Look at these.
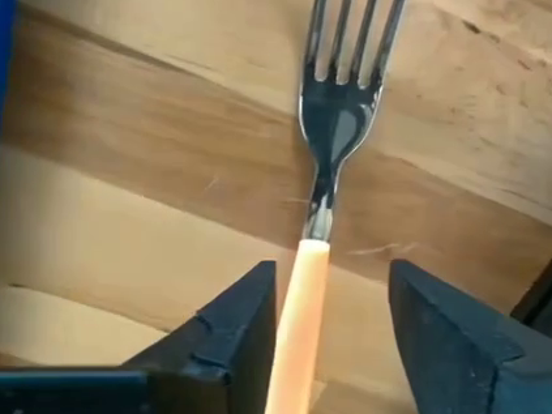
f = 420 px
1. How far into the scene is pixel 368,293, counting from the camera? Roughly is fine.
approx. 16 centimetres
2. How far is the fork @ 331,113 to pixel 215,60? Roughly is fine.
approx. 4 centimetres
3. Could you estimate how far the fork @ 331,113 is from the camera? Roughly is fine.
approx. 13 centimetres
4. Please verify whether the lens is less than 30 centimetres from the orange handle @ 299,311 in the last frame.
yes
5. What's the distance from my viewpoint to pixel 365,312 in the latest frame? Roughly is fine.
approx. 16 centimetres
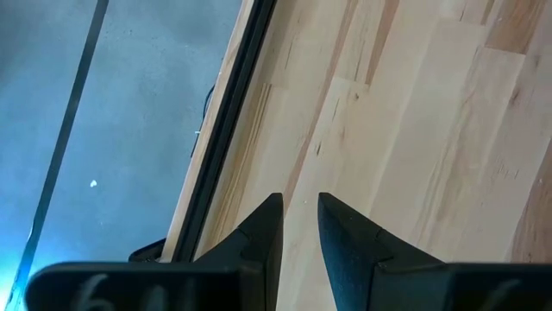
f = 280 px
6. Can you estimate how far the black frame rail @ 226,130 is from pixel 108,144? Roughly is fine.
approx. 144 centimetres
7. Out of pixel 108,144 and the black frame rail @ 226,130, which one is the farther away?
pixel 108,144
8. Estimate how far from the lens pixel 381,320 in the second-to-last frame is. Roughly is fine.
approx. 16 centimetres
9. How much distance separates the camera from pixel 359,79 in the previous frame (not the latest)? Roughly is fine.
approx. 13 centimetres
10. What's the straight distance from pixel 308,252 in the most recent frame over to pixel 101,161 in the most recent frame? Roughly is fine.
approx. 155 centimetres
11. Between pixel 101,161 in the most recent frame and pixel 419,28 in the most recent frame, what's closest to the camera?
pixel 419,28 in the most recent frame
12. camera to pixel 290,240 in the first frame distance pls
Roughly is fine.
approx. 15 centimetres
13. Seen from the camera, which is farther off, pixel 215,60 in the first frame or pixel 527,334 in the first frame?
pixel 215,60 in the first frame
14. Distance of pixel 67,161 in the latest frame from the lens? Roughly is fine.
approx. 158 centimetres
